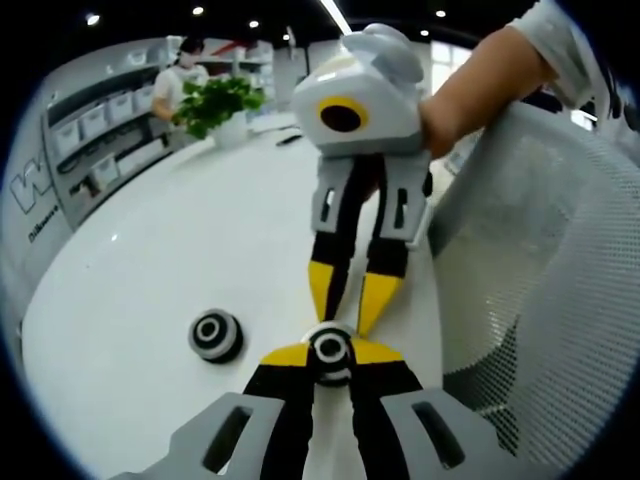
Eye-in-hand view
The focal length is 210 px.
Measured from the camera, the closer of the point at (277, 203) and the wheel at pixel (330, 352) is the wheel at pixel (330, 352).
Of the point at (315, 171) and the point at (294, 365), the camera is closer to the point at (294, 365).
From the viewpoint of this photo, the point at (394, 217) is 125 millimetres away.
Along the camera's viewing axis, the point at (160, 268) is 207 millimetres out.
Between the point at (330, 272) and the point at (228, 217), the object deeper in the scene is the point at (228, 217).
